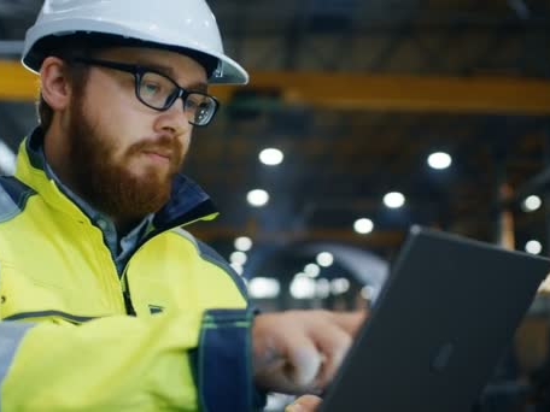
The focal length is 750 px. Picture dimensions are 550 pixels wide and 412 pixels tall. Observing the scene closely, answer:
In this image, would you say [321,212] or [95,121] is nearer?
[95,121]

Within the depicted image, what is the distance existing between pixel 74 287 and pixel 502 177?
13122 mm

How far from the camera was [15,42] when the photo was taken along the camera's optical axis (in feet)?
22.6

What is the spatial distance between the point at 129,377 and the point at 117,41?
843 millimetres

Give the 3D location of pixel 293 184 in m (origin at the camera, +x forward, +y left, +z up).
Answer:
(17.31, -0.43, 0.48)

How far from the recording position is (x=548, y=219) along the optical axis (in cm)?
1104

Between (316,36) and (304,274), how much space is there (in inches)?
501

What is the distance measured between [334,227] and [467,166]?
323 cm

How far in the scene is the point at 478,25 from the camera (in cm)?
1073

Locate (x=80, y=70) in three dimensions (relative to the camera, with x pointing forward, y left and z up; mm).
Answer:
(1440, 369, 257)

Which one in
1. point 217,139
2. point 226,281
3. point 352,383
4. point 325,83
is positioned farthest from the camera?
point 217,139

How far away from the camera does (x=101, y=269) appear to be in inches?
54.3

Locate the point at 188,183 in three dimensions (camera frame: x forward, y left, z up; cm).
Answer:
(164, 19, 5)

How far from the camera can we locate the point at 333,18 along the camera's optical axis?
9703mm

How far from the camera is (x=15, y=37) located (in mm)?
9106

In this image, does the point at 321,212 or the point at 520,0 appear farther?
the point at 321,212

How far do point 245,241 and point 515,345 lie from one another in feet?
21.6

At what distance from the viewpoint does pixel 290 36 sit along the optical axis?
1117 cm

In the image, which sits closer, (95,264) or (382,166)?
(95,264)

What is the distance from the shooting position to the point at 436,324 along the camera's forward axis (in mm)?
798

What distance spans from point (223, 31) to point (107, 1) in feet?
31.0

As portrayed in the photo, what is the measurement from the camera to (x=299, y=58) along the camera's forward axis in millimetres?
11697

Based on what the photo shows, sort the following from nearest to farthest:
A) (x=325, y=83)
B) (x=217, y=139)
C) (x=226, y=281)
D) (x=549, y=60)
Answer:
(x=226, y=281) < (x=325, y=83) < (x=549, y=60) < (x=217, y=139)
